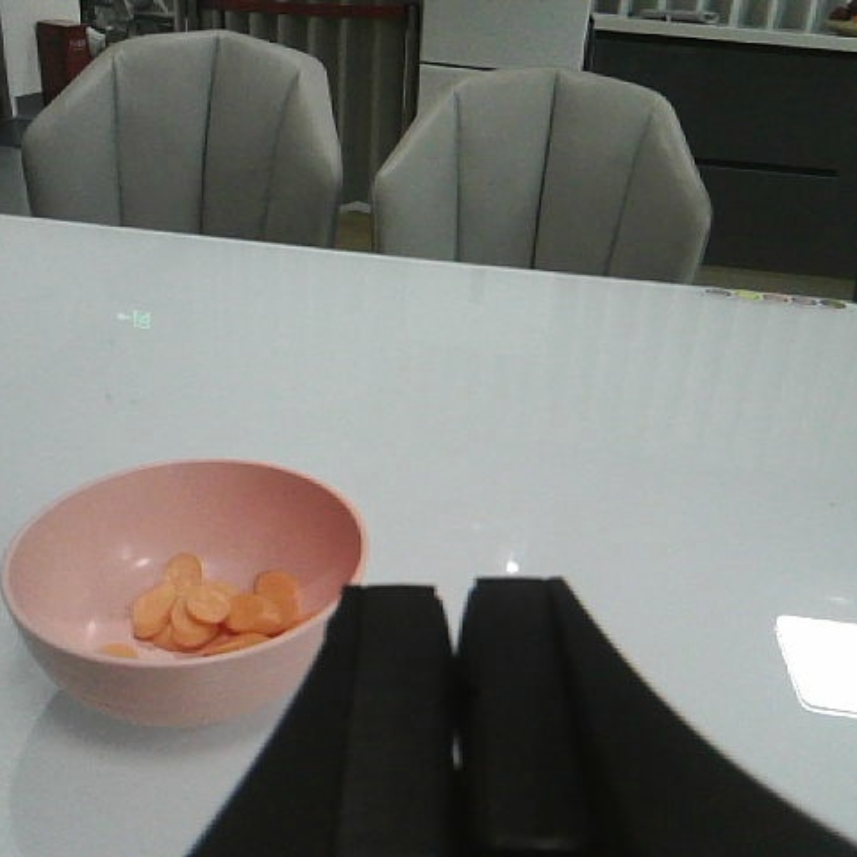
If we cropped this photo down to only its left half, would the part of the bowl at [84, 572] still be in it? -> Yes
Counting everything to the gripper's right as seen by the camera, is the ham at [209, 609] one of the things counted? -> No
